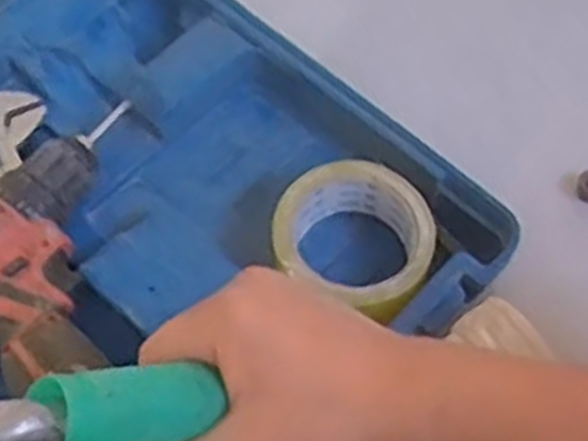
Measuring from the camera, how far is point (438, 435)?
0.350 metres

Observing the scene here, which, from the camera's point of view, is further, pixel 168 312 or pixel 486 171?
pixel 486 171

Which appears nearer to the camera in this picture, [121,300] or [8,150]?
[121,300]

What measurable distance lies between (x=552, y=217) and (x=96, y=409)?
437mm

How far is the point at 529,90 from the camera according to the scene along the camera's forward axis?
2.323 feet

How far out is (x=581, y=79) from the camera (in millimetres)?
720

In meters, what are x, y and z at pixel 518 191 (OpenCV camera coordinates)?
(0.164, -0.021, 0.692)

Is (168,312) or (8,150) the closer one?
(168,312)

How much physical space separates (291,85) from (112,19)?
141 millimetres

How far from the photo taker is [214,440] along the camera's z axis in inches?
14.16

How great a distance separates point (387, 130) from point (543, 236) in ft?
0.472

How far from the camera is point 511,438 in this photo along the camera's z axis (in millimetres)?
344

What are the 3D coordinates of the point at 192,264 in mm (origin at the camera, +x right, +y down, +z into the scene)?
(-63, 27, 615)

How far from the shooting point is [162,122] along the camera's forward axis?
2.200 ft

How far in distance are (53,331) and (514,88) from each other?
0.373 meters

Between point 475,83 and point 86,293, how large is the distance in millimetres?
331

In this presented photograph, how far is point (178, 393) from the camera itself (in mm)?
356

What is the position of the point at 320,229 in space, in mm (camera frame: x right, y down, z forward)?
(19, 6, 668)

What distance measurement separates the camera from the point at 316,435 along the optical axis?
354 mm

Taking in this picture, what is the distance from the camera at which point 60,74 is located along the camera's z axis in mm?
697

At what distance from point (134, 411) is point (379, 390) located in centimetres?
8.7
